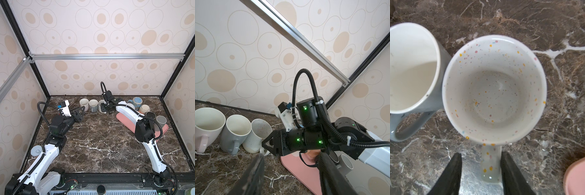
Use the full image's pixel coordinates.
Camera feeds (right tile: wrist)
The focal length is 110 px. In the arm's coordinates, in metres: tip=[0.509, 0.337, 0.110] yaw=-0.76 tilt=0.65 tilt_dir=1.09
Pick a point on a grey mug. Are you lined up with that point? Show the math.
Grey mug: at (401, 68)
Where the gripper would land, going straight down: (481, 156)
Offset right in the picture ≈ -0.099 m
Offset up in the picture ≈ 0.085 m
Picture right, in the arm's axes = (cos(yaw), sin(yaw)) = (cos(-0.76), sin(-0.76)) = (0.725, -0.689)
Picture up, in the arm's axes = (-sin(yaw), cos(yaw)) = (0.689, 0.725)
Move = offset right * picture right + offset up * picture up = -0.099 * (0.725, -0.689) + 0.085 * (0.689, 0.725) = (-0.013, 0.130) m
Goal = tip + move = (0.509, 0.337) + (-0.013, 0.130) = (0.496, 0.467) m
Length of the move = sqrt((-0.013)^2 + 0.130^2) = 0.131 m
Lined up (within 0.02 m)? 0.131 >= 0.02, so no
